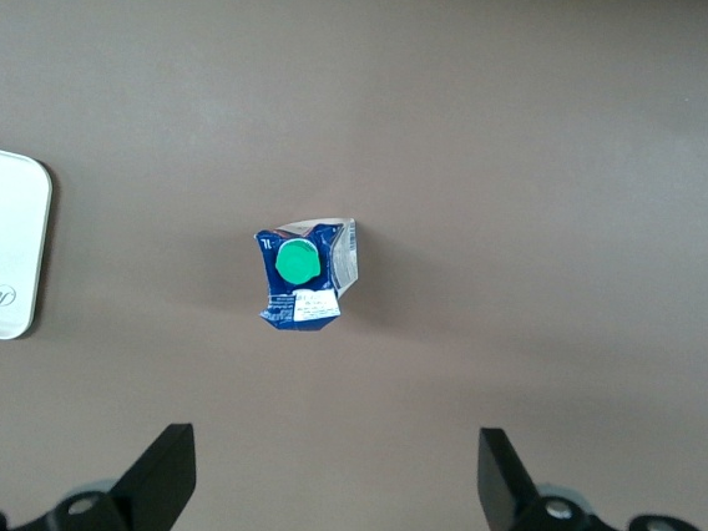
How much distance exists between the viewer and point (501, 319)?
54.9 cm

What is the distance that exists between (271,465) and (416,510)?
0.614 feet

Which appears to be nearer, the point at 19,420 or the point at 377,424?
the point at 377,424

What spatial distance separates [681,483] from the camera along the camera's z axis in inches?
21.80

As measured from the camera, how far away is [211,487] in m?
0.606

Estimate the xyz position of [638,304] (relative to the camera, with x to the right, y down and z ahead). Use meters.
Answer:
(0.325, 0.045, 0.534)

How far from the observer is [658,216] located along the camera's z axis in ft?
1.709

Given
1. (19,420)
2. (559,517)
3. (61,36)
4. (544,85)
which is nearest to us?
(559,517)

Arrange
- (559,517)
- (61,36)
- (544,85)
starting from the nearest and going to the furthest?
(559,517), (544,85), (61,36)

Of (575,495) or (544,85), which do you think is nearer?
(544,85)

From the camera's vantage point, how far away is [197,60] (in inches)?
21.31

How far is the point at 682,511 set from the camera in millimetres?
556

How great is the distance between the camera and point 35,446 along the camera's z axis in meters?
0.618

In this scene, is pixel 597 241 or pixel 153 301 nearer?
pixel 597 241

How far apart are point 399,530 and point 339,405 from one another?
0.176m

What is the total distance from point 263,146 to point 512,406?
418 mm

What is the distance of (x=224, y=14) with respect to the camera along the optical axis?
1.747 feet

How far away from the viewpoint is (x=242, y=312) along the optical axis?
0.574 metres

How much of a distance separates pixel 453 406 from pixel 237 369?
0.855ft

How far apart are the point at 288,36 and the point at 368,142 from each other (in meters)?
0.145

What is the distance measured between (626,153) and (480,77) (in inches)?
7.15

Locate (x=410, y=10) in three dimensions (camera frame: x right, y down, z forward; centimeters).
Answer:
(6.2, -27.6, 51.6)

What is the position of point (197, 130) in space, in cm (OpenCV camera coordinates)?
(-17.7, -15.3, 55.1)
